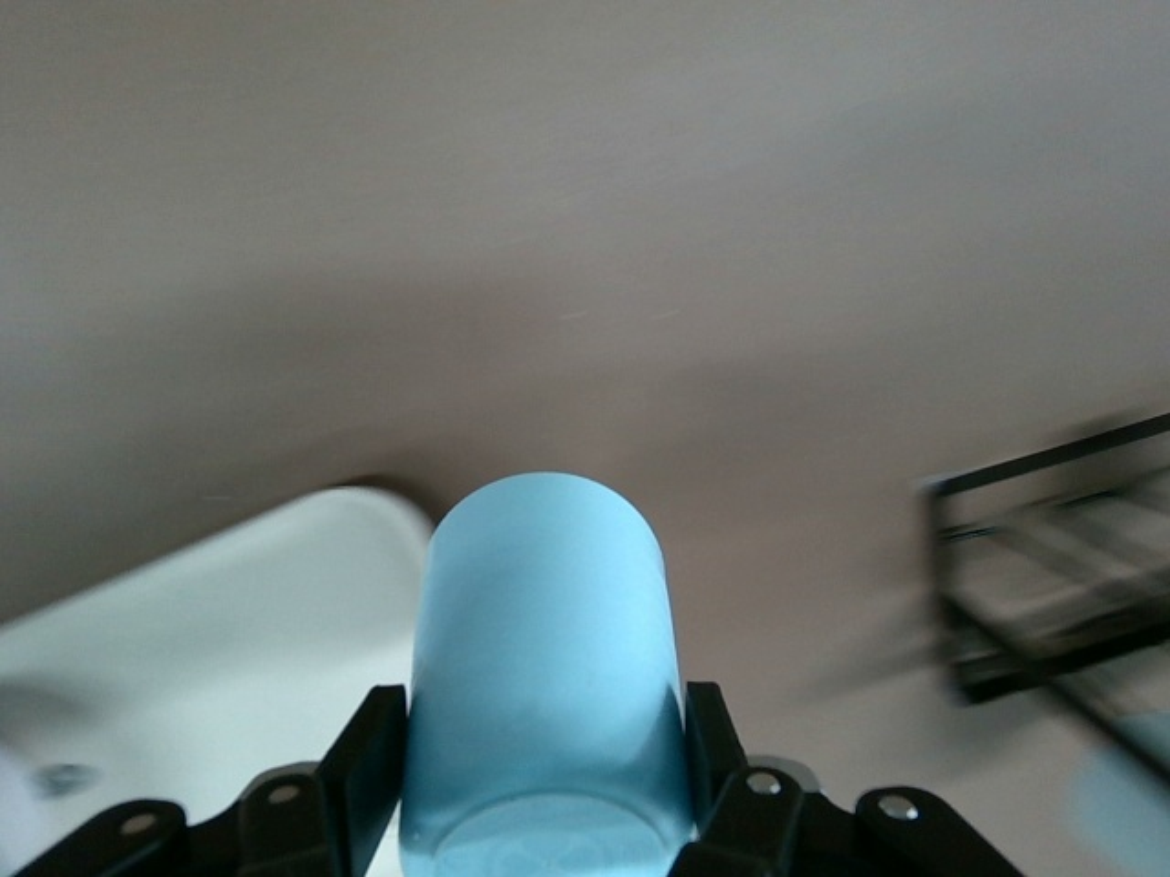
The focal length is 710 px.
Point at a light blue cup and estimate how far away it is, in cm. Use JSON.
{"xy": [545, 762], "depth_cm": 12.0}
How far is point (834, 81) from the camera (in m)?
0.289
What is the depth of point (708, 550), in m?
0.342
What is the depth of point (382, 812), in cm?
14.1
